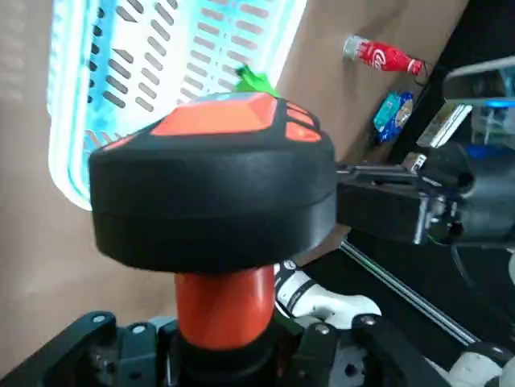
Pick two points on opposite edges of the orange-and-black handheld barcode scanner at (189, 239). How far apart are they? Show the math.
True span ≈ 5.9 cm
Edges: (96, 239), (323, 239)
Span in the image = 323 − 96 = 227 px
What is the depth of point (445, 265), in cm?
119.5
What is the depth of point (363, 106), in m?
0.946
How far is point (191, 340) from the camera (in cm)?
10.2
